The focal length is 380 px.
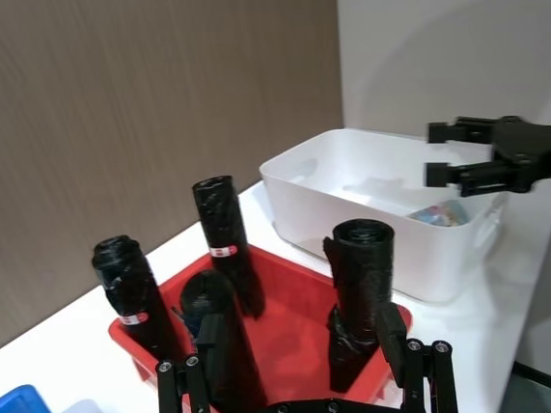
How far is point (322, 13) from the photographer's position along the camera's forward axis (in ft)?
2.651

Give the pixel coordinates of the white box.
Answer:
(360, 203)

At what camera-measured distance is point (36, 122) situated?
1.466ft

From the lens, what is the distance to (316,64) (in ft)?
2.739

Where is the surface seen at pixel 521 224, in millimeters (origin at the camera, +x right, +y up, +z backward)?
(353, -26, -534)

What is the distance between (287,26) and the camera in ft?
2.410

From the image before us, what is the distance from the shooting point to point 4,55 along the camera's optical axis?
0.409 metres

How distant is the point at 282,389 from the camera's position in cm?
36.4

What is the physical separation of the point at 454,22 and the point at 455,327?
59.9 centimetres

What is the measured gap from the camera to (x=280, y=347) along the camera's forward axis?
1.332 ft

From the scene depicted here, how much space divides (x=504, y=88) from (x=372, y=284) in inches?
24.59

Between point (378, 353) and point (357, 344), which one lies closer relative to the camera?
point (378, 353)

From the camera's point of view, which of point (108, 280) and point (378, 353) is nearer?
point (378, 353)

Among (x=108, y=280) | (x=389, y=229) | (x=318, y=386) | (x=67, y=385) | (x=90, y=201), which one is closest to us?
(x=389, y=229)

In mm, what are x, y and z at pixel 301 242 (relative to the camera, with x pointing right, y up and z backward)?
(37, -52, -546)

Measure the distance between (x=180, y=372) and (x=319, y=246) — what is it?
14.86 inches

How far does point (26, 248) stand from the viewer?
0.472 m

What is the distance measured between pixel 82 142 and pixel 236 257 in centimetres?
25.9
